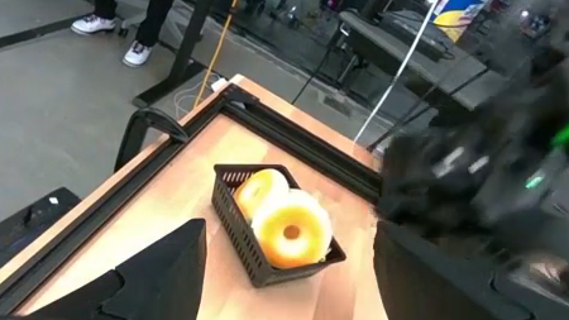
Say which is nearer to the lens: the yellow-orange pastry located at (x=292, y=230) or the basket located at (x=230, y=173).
The yellow-orange pastry.
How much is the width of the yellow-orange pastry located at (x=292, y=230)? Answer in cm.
Approx. 7.8cm.
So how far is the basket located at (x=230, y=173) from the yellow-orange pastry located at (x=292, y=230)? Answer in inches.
Approx. 4.6in.
